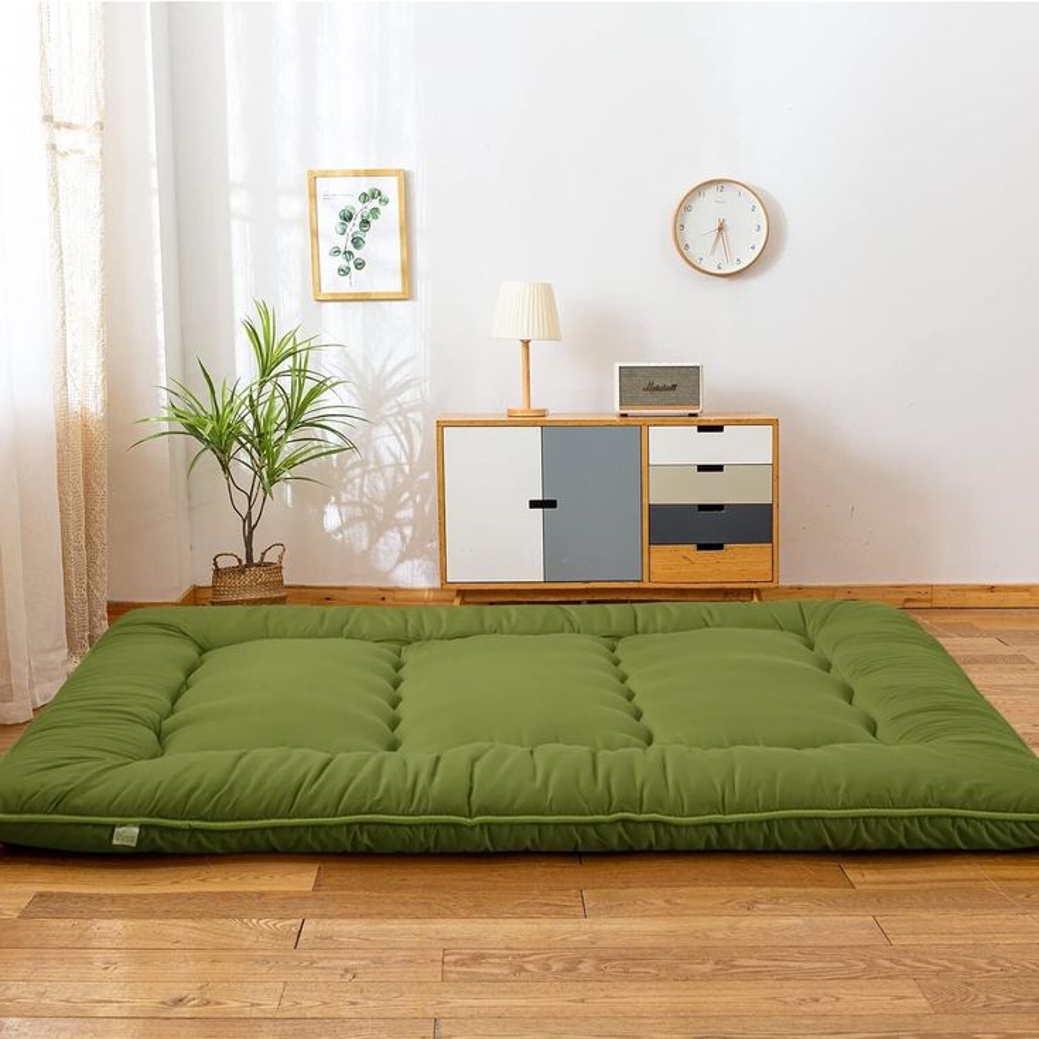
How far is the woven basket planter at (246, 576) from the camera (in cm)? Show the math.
Endpoints: (211, 578), (284, 578)
Real size: about 24.0 cm
Size in the image = 284 - 211 = 73 px
Focal length: about 1370 px
Depth = focal length * real size / size in the image = 1370 * 24.0 / 73 = 450.4 cm
